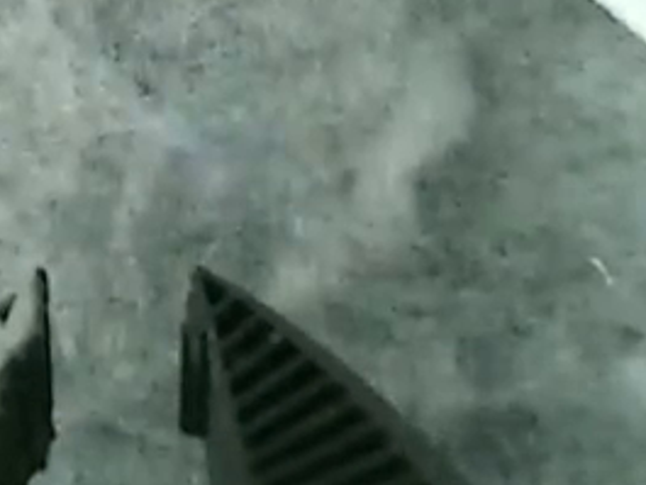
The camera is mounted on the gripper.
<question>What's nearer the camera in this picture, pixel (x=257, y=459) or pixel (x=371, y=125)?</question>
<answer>Pixel (x=257, y=459).</answer>
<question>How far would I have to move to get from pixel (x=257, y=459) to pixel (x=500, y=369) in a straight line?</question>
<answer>61 mm.</answer>
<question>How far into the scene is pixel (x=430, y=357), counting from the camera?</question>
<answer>156 mm.</answer>
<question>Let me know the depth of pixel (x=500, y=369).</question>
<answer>156 mm.</answer>
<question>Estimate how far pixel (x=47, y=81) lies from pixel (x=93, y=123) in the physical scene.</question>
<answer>10 mm.</answer>
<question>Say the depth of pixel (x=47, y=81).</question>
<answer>157 mm.</answer>
